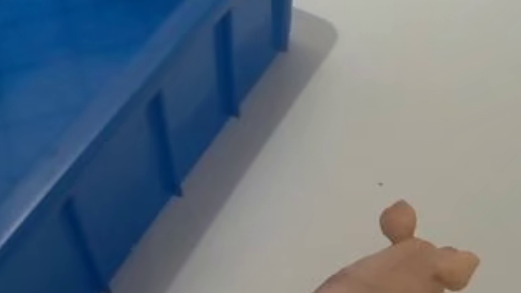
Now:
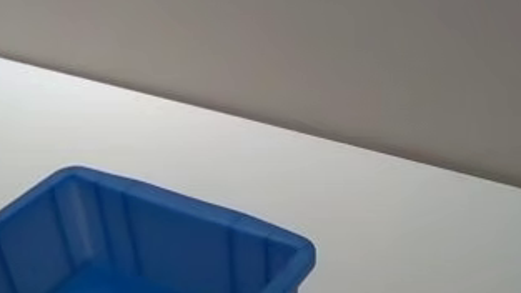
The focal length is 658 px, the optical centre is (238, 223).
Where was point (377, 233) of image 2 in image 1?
out of view
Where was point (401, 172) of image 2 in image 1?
out of view
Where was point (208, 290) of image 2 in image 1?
out of view
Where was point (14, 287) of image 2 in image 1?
out of view
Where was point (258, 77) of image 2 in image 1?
out of view
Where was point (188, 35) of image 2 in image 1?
out of view
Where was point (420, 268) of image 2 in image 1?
out of view
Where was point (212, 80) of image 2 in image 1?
out of view
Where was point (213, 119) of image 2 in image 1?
out of view
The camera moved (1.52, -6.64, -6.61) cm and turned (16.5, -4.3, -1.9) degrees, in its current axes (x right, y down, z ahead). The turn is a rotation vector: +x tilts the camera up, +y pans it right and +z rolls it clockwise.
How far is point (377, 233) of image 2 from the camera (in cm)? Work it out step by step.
Same point in image 1: out of view, so can't triangulate
Depth ~ 46.1 cm
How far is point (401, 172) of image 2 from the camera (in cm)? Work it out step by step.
Same point in image 1: out of view, so can't triangulate
Depth ~ 52.2 cm
